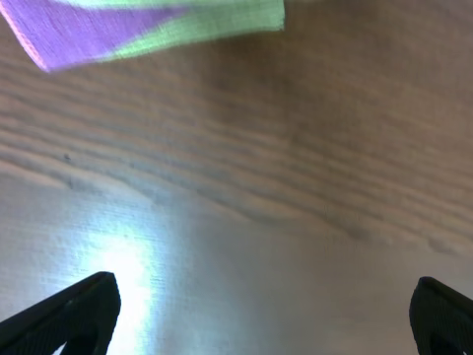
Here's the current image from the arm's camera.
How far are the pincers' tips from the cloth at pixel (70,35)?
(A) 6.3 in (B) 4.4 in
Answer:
A
